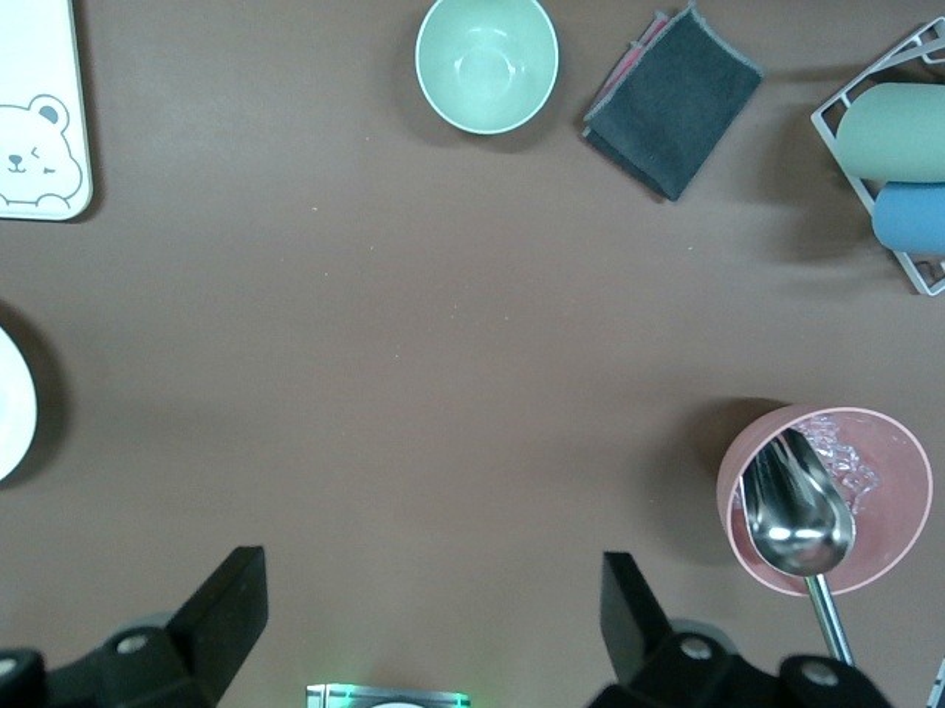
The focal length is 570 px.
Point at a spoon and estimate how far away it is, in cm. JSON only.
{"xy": [802, 530], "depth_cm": 56.1}
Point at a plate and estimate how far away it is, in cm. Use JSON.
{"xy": [18, 391], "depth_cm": 56.1}
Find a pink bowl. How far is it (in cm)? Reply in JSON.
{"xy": [891, 516], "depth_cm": 58.3}
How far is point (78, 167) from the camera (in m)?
0.53
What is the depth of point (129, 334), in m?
0.57
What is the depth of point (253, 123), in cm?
53.3
